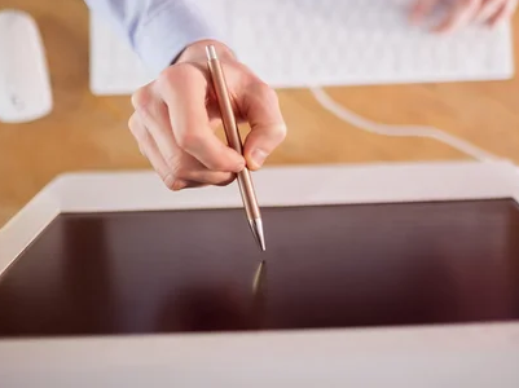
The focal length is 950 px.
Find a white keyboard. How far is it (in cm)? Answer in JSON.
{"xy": [324, 35], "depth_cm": 92.9}
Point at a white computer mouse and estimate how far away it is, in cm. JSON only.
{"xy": [13, 67], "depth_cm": 89.9}
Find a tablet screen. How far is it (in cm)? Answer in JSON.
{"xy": [289, 272], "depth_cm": 71.1}
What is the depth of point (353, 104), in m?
0.936
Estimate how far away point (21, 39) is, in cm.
90.5
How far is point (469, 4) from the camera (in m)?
0.920
